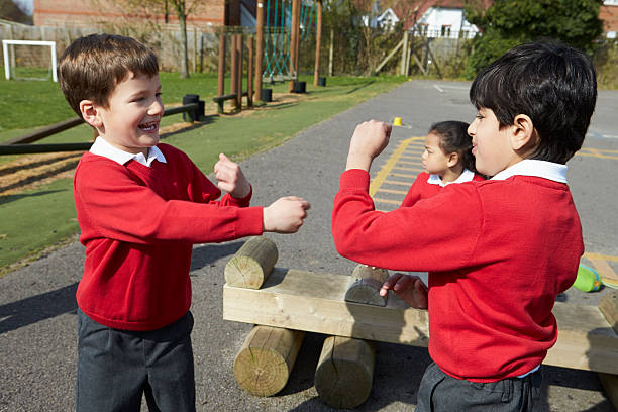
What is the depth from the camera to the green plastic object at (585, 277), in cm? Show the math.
Opposite edges: (575, 278), (602, 287)
Actual size across the view ≈ 25.1 cm
Size in the image = sqrt((602 - 575)^2 + (287 - 278)^2) = 28 px
Focal length ≈ 520 px
Distance = focal length * actual size / size in the image = 520 * 25.1 / 28 = 466.1 cm
